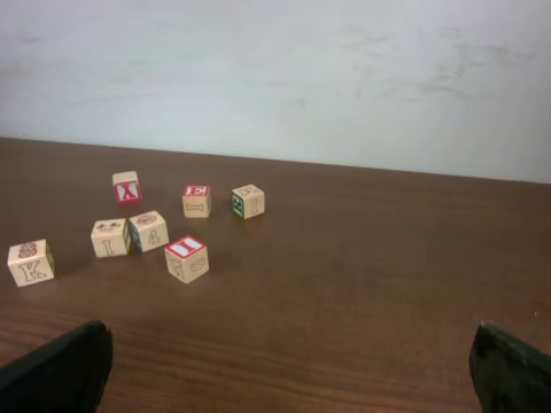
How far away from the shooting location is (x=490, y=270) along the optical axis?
385 millimetres

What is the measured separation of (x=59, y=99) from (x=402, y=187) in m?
0.604

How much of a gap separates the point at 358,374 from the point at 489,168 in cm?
45.1

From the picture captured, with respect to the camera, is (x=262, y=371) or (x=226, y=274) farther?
(x=226, y=274)

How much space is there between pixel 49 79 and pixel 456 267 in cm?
69.7

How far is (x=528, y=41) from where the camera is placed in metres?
0.488

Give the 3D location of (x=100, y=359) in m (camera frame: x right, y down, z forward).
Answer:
(-0.043, 0.037, 0.092)

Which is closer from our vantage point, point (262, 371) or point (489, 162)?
point (262, 371)

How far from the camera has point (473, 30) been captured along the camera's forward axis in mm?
495

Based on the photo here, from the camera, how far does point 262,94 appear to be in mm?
594

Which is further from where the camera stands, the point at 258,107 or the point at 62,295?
the point at 258,107

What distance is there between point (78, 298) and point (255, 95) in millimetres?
391

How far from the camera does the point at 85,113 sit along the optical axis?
2.193 ft

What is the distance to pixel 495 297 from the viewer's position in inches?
13.81

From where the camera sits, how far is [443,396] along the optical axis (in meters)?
0.263

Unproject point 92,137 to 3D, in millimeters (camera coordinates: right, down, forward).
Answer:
(-334, -127, 689)

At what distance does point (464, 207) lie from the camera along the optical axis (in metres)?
0.503

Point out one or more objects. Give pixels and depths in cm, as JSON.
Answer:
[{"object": "white wall", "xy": [293, 69], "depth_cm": 56.7}]
